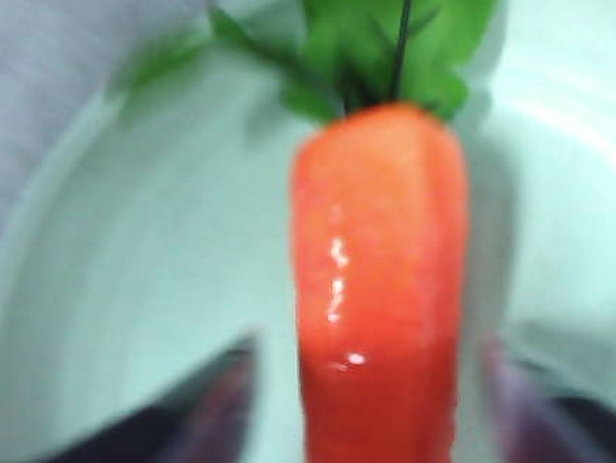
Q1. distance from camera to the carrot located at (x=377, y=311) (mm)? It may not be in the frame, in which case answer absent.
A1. 119

